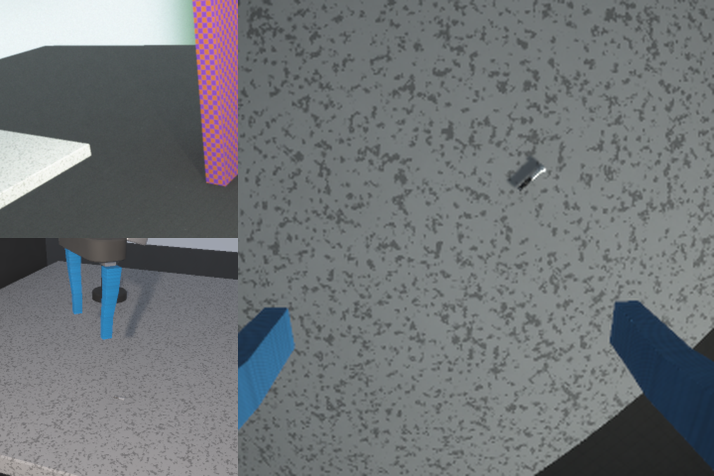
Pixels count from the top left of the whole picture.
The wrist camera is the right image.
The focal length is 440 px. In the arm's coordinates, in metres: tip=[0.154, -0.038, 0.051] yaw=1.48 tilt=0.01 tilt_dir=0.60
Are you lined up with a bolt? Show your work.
Bolt: at (536, 174)
Going straight down, the gripper lands at: (448, 227)
Offset right in the picture ≈ 0.044 m
Offset up in the picture ≈ 0.027 m
Picture right, in the arm's axes = (cos(yaw), sin(yaw)) = (cos(1.48), sin(1.48)) = (0.091, 0.996)
Picture up, in the arm's axes = (-sin(yaw), cos(yaw)) = (-0.996, 0.091)
Move = offset right × picture right + offset up × picture up = 0.044 × (0.091, 0.996) + 0.027 × (-0.996, 0.091) = (-0.023, 0.046) m
Target = tip + move = (0.154, -0.038) + (-0.023, 0.046) = (0.131, 0.008) m
Distance to move = √((-0.023)² + 0.046²) = 0.051 m
Lined up (within 0.02 m)? 0.051 ≥ 0.02, so no
